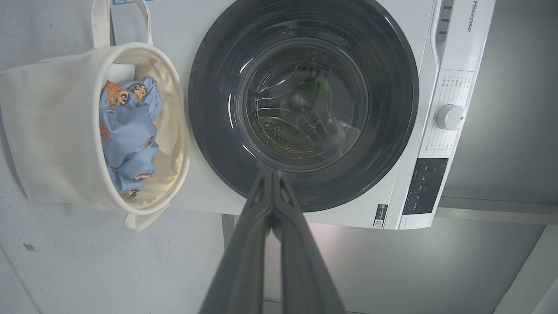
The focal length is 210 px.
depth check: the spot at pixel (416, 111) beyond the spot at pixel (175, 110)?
No
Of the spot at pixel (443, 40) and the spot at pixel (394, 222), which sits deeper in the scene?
The spot at pixel (394, 222)
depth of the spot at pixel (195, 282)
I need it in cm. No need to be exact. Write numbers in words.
One hundred ten centimetres
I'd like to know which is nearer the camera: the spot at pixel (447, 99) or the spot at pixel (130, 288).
The spot at pixel (447, 99)
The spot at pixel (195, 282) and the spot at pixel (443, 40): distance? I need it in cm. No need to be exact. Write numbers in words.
One hundred thirty-seven centimetres
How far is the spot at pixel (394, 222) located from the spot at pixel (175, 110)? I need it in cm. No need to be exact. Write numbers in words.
Sixty-two centimetres
